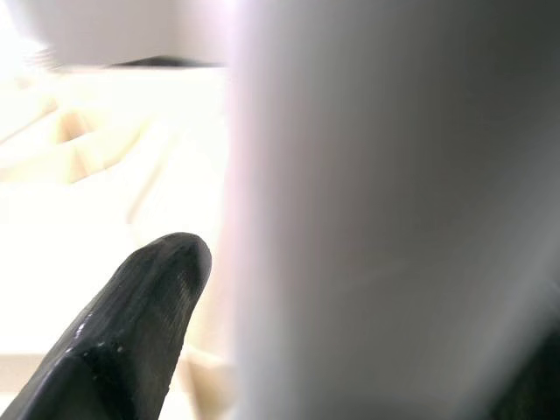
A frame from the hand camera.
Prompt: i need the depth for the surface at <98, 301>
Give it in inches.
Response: 2.5 in

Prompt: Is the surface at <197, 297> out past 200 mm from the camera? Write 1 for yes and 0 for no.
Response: 0

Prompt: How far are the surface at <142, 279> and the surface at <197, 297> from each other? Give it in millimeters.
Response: 29 mm

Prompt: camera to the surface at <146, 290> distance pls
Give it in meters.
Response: 0.066 m

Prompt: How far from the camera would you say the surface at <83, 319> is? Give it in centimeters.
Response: 6.1 cm

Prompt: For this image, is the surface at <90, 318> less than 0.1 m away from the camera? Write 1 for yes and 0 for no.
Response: 1

